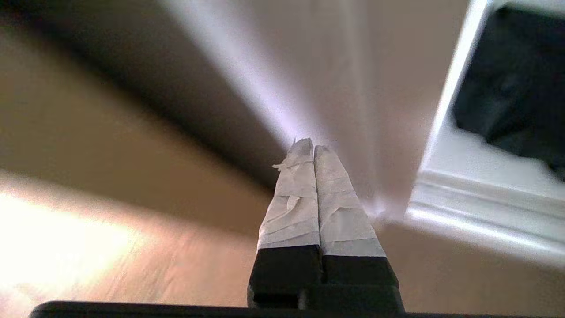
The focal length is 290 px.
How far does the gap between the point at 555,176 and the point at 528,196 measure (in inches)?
2.22

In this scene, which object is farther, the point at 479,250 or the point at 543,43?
the point at 479,250

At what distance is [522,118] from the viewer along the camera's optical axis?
48.0cm

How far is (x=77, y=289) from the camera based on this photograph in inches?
34.28

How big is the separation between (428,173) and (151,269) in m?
0.777

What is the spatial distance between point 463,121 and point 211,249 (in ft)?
2.195

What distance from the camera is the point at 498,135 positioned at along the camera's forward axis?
0.508 m

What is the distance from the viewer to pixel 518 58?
481 mm

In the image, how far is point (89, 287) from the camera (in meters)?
0.863

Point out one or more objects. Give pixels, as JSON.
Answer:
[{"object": "beige wooden side panel", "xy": [352, 88]}]

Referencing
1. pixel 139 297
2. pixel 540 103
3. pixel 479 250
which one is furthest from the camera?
pixel 139 297

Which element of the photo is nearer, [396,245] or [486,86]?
[486,86]

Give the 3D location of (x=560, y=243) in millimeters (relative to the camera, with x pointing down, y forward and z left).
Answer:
(141, 492, -484)

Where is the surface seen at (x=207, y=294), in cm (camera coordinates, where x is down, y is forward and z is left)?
(34.3, 73.8, 19.7)

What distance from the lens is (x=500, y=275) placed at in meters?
0.558

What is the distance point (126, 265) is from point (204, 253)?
272 mm

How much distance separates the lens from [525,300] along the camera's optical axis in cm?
53.2

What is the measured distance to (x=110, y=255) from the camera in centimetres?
88.4
